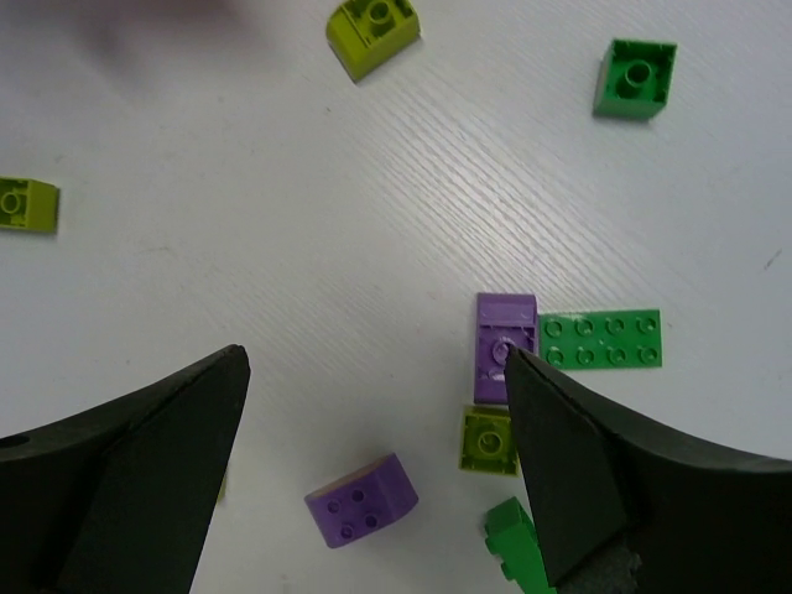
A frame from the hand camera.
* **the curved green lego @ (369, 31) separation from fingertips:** 21.2 cm
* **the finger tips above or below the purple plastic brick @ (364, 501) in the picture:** Above
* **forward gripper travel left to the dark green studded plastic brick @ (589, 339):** 7.1 cm
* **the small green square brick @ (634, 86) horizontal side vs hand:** Right
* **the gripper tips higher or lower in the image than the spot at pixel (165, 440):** Higher
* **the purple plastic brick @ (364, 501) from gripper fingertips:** 15.7 cm
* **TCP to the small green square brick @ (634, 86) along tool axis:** 16.1 cm
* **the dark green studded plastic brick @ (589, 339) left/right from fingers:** 11.1 cm right
